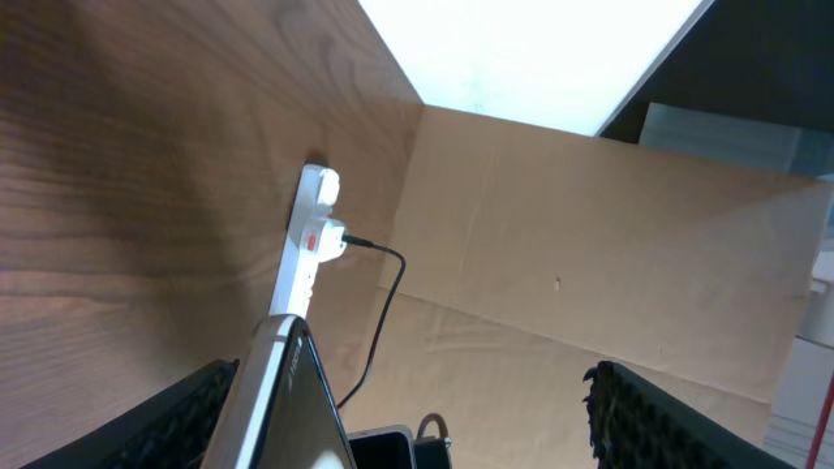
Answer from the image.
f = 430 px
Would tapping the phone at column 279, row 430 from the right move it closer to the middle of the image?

no

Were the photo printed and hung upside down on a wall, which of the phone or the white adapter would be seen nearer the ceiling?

the phone

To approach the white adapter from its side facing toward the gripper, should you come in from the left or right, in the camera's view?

right

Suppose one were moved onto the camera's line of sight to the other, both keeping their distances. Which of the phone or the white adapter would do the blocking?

the phone

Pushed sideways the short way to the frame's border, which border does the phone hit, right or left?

left

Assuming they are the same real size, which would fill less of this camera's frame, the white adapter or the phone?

the white adapter

